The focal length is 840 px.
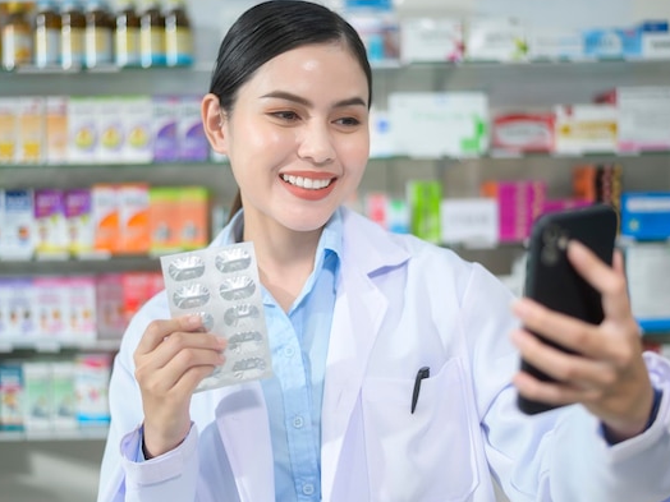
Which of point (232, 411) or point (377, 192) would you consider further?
point (377, 192)

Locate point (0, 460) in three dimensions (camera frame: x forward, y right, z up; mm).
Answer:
(4224, -1679, -1053)

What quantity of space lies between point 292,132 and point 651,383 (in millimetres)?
750

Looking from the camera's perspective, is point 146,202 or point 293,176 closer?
point 293,176

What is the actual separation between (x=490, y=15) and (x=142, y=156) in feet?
5.87

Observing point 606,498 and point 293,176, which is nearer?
point 606,498

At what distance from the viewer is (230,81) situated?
1522 millimetres

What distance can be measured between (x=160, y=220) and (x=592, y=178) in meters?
1.95

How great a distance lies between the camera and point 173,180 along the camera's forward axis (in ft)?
13.4

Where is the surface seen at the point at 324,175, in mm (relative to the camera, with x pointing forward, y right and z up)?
(1436, -19, 129)

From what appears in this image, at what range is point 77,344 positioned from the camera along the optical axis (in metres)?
3.72

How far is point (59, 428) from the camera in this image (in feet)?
12.4

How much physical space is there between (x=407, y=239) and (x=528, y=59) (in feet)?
7.80

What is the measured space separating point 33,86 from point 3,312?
114 cm

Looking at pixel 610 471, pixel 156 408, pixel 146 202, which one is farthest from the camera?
pixel 146 202

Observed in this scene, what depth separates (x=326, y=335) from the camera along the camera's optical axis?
5.02 feet

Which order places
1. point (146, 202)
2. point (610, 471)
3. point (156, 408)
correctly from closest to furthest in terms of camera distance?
point (610, 471), point (156, 408), point (146, 202)

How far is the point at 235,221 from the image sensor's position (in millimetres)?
1707

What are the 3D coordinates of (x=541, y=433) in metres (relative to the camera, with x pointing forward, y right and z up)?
(1.26, 0.31, -0.27)

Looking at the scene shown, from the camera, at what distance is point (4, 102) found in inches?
147

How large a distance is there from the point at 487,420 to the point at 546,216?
2.21 ft

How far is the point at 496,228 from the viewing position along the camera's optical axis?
3.72 metres

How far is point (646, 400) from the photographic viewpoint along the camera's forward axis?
0.86m
